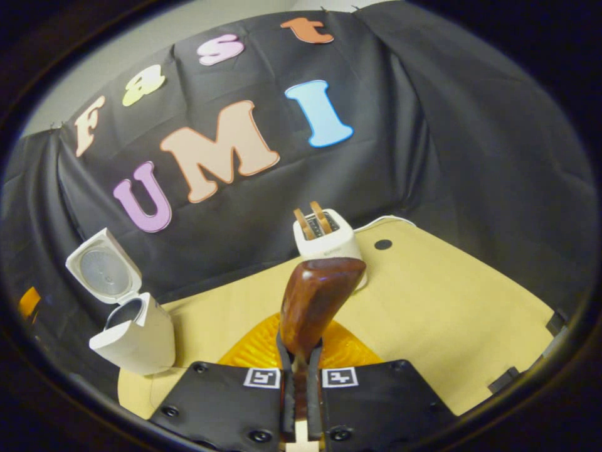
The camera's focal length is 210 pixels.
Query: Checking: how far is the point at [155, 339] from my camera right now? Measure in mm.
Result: 323
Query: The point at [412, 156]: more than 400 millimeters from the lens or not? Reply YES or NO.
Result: YES
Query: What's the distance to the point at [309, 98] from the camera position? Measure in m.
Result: 0.608
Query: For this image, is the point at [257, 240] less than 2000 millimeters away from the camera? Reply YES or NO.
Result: YES
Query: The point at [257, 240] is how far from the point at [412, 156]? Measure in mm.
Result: 757
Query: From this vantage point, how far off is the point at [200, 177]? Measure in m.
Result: 0.665
